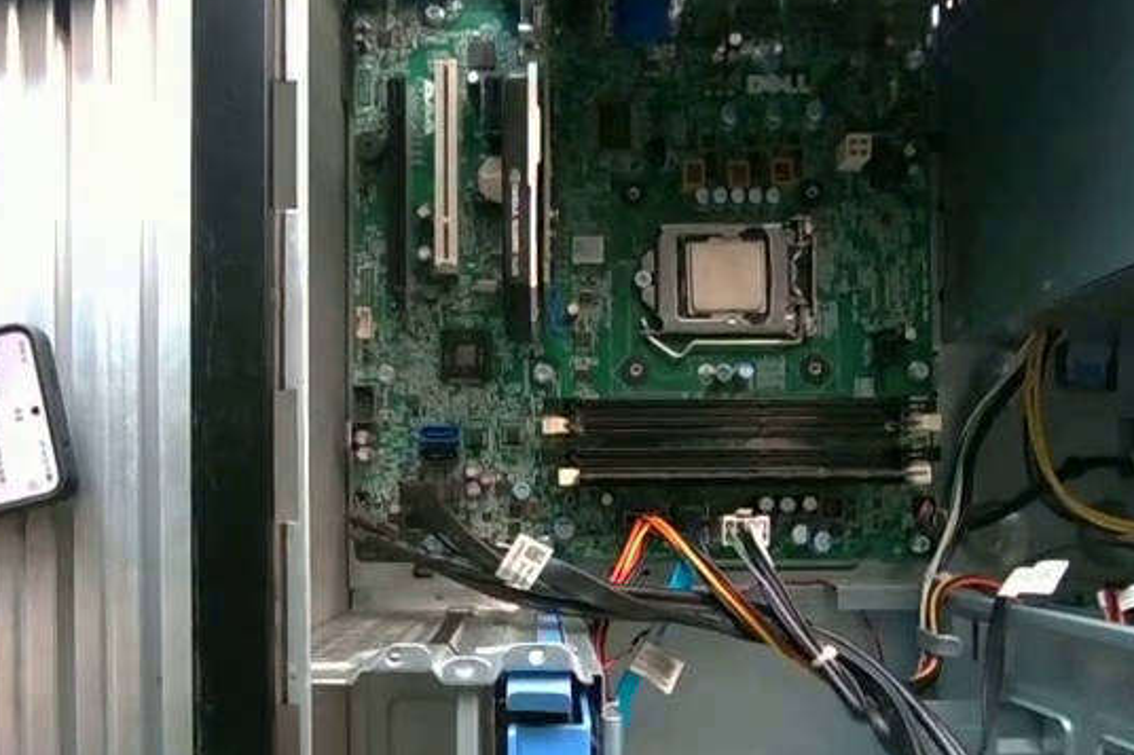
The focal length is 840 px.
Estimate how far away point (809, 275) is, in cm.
34.8
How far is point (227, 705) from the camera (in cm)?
19.5
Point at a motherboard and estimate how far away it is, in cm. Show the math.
Location: (642, 206)
Edge pixels: (355, 271), (930, 274)
Apparent size = √((930 − 355)² + (274 − 271)²) = 575 px
Real size ≈ 24.3 cm
Distance from the camera = focal length × real size ÷ apparent size = 840 × 24.3 ÷ 575 = 35.5 cm
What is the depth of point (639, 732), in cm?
36.9
